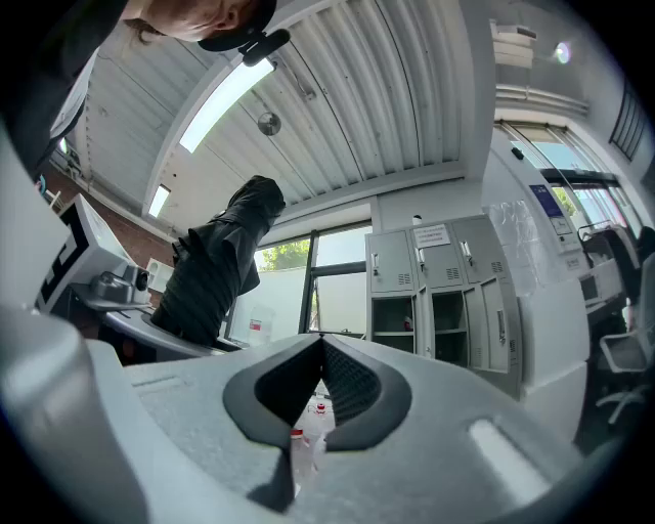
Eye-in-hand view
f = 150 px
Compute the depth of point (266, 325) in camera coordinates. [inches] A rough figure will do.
Approximately 57 inches.
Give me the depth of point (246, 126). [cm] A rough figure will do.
Looks like 124 centimetres.
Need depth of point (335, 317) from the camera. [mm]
It's about 1759 millimetres away.
